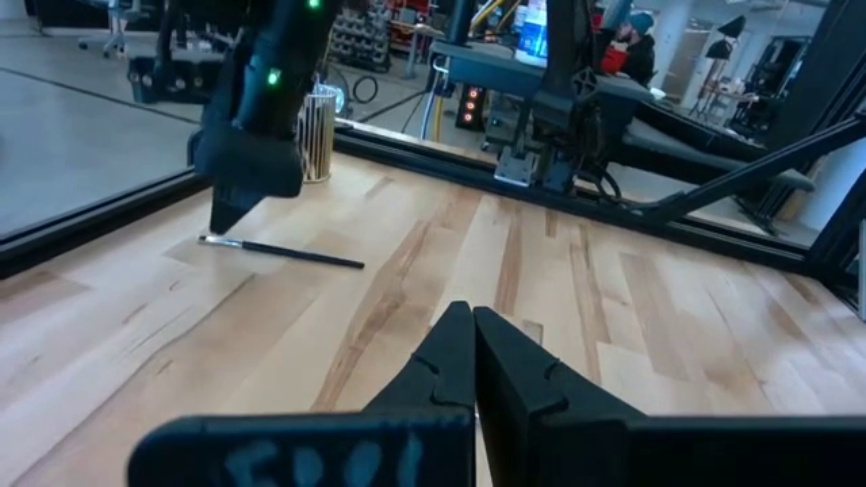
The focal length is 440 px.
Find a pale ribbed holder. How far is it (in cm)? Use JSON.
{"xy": [317, 117], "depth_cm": 49.8}
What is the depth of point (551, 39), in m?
0.51
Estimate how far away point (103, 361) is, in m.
0.25
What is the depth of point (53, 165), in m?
2.12
